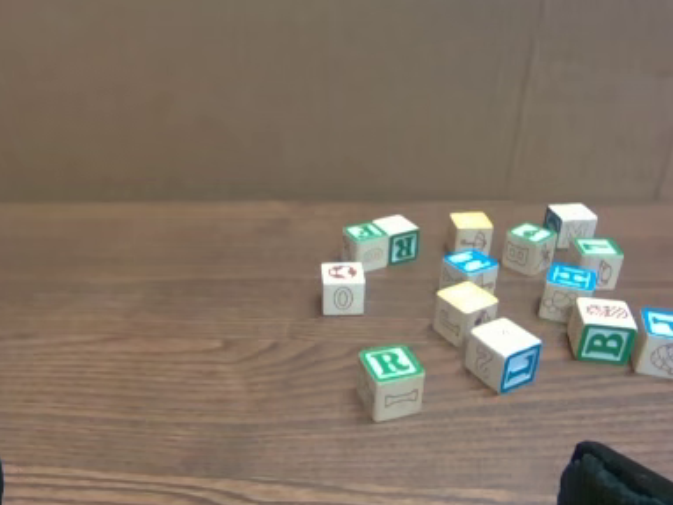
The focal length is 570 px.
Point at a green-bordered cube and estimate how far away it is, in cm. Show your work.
Location: (392, 377)
Endpoints: (390, 345), (390, 417)
Apparent span = 417 - 345 = 72 px
Actual span ~ 4.1 cm
Distance from the camera = focal length * actual span / apparent span = 570 * 4.1 / 72 = 32.5 cm
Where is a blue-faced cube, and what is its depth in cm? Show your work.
Location: (571, 280)
Endpoints: (560, 321), (574, 268)
Apparent span = sqrt((574 - 560)**2 + (321 - 268)**2) = 55 px
Actual span ~ 3.8 cm
Distance from the camera = focal length * actual span / apparent span = 570 * 3.8 / 55 = 39.4 cm
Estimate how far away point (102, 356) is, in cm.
40.4
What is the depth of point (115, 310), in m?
0.453
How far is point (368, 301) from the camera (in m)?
0.442
